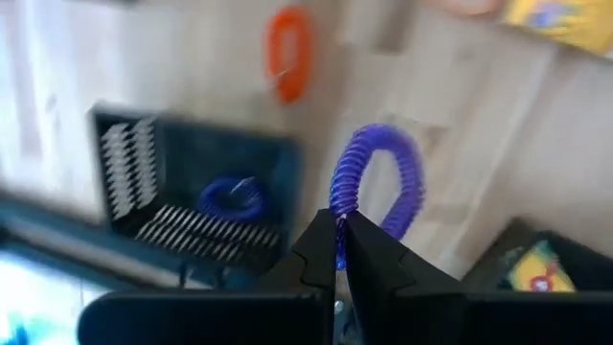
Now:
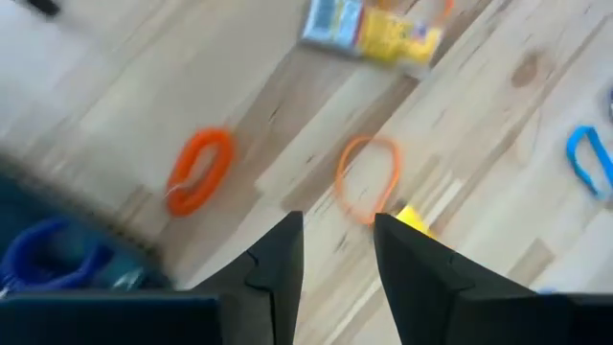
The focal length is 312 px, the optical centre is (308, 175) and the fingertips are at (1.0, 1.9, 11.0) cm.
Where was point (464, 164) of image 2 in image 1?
out of view
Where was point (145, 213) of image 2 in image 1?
[266, 112]
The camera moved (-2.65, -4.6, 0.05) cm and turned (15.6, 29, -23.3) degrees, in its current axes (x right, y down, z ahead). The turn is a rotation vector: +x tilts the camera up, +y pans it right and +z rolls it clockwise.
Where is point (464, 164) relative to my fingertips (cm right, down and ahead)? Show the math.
Match in image 1: out of view, so can't triangulate
Estimated depth: about 25.8 cm
Right of the camera = (x - centre x) * depth / focal length = (464 - 308) * 25.8 / 312 = 12.9 cm
Down from the camera = (y - centre y) * depth / focal length = (164 - 175) * 25.8 / 312 = -0.9 cm
Offset = (right, down, depth) - fingertips = (12.9, -0.9, 25.8) - (1.0, 1.9, 11.0) = (11.9, -2.8, 14.8) cm
Between the fingers? no
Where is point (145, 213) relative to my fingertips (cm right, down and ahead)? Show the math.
Match in image 1: (266, 112)
Lens distortion: small
Without the rotation = (266, 112) rotated by (-15.6, -29, 23.3) degrees = (103, 144)
Parallax in y = 144 - 213 = -69 px
Pixels from centre = 144 - 175 = -31 px
Depth = (focal length * move down - pixels from centre * move ahead) / parallax = (312 * (-4.6) - (-31) * 0.05) / (-69) = (-1435.2 - (-1.55)) / (-69) = -1433.65 / (-69) = 20.8 cm
Right of the camera: about -11.0 cm
Down from the camera: about 2.6 cm
Offset = (right, down, depth) - fingertips = (-11.0, 2.6, 20.8) - (1.0, 1.9, 11.0) = (-12.0, 0.7, 9.8) cm
Between the fingers? no
